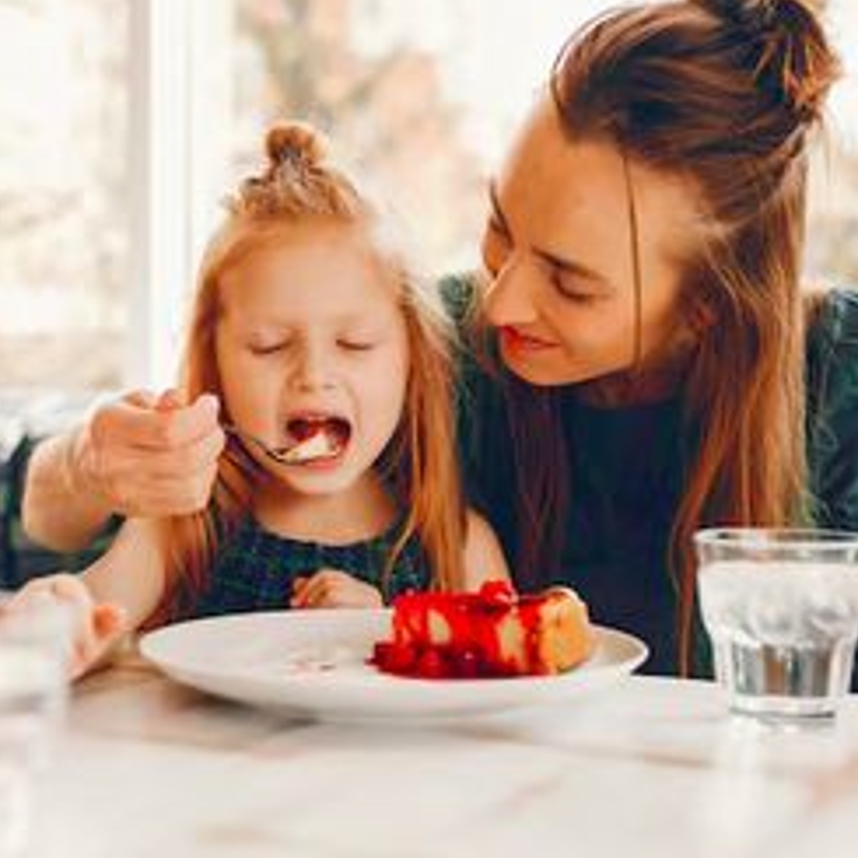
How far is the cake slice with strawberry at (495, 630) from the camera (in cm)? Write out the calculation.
Endpoints: (373, 644), (592, 642)
Physical size ≈ 13.4 cm
Size in pixels = √((592 - 373)² + (644 - 642)²) = 219 px
Focal length ≈ 1830 px
Depth = focal length × physical size / size in pixels = 1830 × 13.4 / 219 = 112.0 cm
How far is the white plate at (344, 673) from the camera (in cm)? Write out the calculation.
Endpoints: (139, 651), (640, 667)
Physical size ≈ 30.5 cm
Size in pixels = √((640 - 139)² + (667 - 651)²) = 501 px
Depth = focal length × physical size / size in pixels = 1830 × 30.5 / 501 = 111.4 cm
